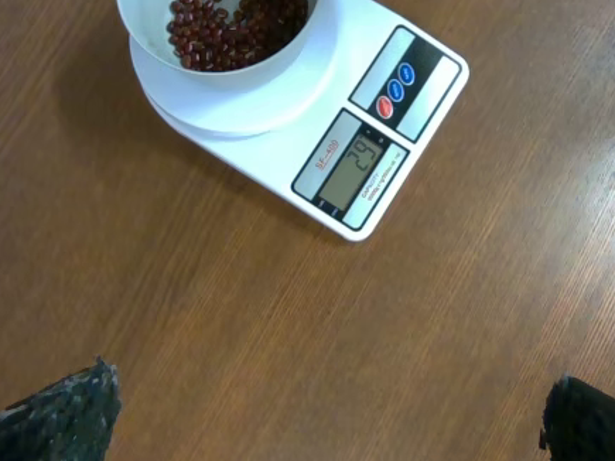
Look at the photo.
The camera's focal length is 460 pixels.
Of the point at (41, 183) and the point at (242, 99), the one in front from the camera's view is the point at (242, 99).
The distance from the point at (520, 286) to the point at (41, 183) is 13.9 in.
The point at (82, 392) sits 3.3 in from the camera.
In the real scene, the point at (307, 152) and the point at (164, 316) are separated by 6.0 in, point to point.
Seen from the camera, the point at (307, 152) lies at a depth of 12.3 in.
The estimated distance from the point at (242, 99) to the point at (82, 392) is 9.7 in.
